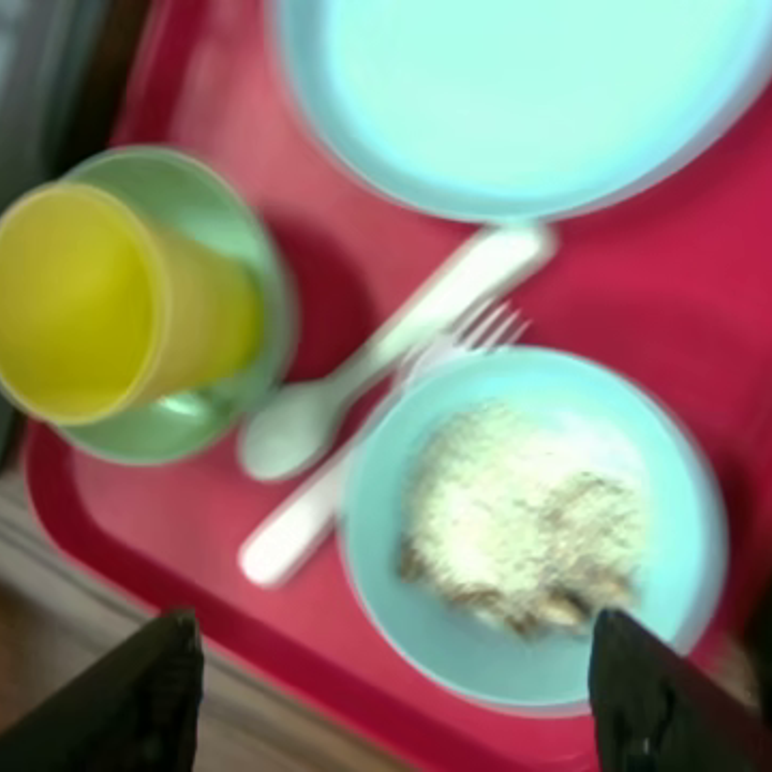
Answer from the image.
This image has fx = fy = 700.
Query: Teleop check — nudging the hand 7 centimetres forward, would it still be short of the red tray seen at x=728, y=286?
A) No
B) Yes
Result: B
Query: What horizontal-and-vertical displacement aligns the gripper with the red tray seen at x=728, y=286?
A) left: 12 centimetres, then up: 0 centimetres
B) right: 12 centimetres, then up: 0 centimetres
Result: B
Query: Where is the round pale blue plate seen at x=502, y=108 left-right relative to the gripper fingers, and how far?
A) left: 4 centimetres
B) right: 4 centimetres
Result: B
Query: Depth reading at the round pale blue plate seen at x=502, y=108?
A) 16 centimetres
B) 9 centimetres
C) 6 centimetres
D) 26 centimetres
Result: D
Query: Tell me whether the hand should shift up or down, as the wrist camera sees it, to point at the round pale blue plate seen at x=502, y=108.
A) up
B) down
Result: A
